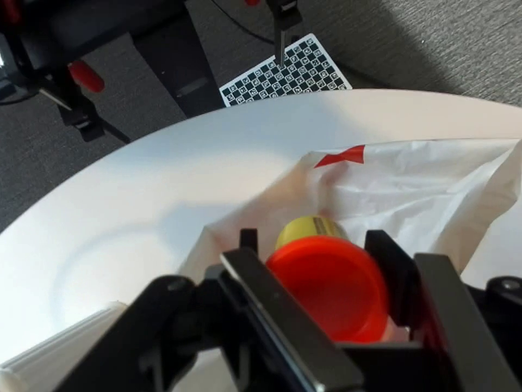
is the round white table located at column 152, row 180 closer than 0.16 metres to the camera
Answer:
Nope
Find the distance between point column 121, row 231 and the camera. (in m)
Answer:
0.378 metres
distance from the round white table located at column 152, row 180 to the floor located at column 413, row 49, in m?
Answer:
0.990 metres
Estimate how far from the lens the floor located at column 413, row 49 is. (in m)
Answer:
1.124 metres
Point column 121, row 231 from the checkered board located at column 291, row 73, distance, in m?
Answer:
0.837 metres
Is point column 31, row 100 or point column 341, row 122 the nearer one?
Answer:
Point column 341, row 122
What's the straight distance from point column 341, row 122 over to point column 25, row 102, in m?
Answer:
1.159 metres
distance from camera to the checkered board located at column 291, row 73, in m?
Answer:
1.098 metres
